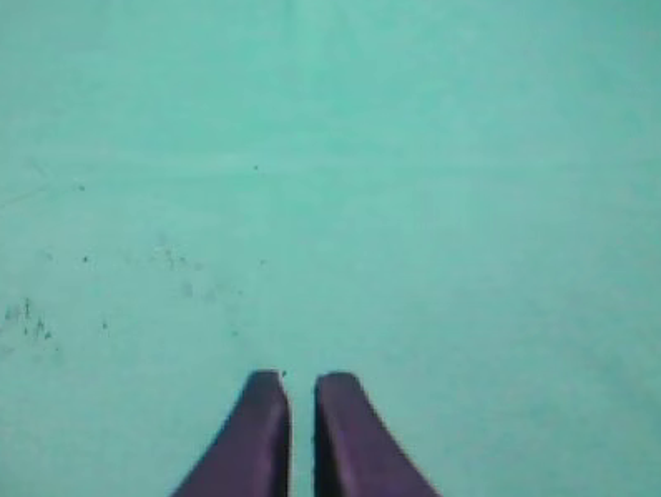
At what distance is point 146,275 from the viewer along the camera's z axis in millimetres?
340

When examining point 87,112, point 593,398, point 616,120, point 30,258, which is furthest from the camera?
point 87,112

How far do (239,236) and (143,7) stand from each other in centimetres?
25.9

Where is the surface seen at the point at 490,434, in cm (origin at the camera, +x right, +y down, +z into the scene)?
(5.1, 6.0, 27.1)

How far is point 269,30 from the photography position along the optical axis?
49.8 centimetres

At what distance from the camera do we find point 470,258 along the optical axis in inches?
13.09

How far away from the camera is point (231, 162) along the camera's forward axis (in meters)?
0.396

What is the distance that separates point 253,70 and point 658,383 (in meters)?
0.279

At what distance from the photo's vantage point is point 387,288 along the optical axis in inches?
12.73

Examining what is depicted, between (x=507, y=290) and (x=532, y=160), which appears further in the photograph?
(x=532, y=160)

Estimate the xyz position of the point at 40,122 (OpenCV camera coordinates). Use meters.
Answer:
(-0.159, -0.069, 0.440)

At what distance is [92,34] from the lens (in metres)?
0.516

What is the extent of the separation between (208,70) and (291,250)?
170 millimetres

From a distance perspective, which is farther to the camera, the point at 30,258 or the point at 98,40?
the point at 98,40

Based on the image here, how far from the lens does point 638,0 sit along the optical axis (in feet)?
1.588

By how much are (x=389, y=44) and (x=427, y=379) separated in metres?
0.246

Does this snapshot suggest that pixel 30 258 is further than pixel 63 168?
No

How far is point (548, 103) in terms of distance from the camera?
0.411 meters

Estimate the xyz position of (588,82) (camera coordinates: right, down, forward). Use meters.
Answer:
(0.134, -0.086, 0.424)

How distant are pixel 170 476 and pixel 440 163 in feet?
0.625

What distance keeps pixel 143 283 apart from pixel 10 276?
0.060 meters

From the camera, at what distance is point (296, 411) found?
0.105 m

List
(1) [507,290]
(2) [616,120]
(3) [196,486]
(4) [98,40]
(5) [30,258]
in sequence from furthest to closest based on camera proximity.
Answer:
(4) [98,40] > (2) [616,120] > (5) [30,258] > (1) [507,290] > (3) [196,486]
